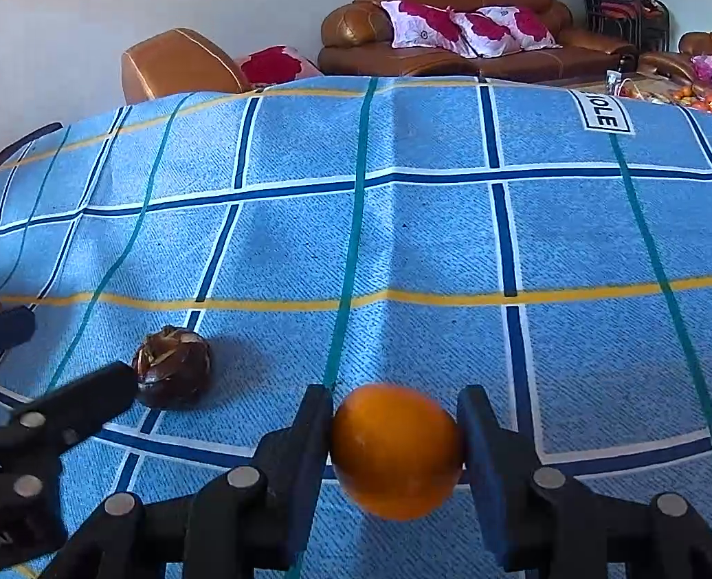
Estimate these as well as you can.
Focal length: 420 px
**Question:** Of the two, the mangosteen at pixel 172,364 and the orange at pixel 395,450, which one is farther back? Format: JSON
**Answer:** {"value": "mangosteen"}

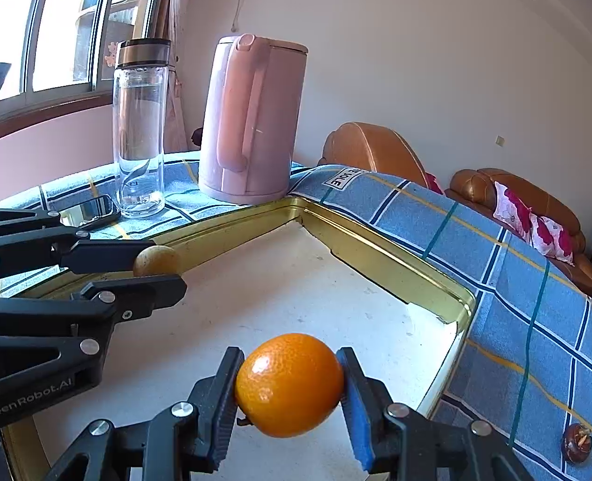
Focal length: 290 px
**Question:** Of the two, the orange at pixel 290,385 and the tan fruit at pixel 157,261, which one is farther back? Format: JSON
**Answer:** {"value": "tan fruit"}

